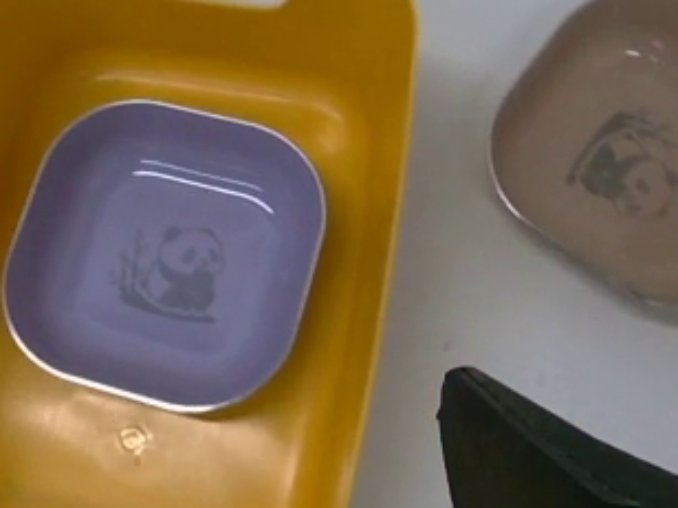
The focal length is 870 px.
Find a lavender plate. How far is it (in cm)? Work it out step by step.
Position in the image: (166, 249)
Opposite edges: (23, 216), (306, 291)
Size in the image = √((306 − 23)² + (291 − 216)²) = 293 px
Physical size ≈ 14.3 cm
Distance from the camera = focal length × physical size ÷ size in the image = 870 × 14.3 ÷ 293 = 42.5 cm
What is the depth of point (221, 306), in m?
0.420
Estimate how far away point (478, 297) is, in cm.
42.7
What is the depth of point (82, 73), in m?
0.471
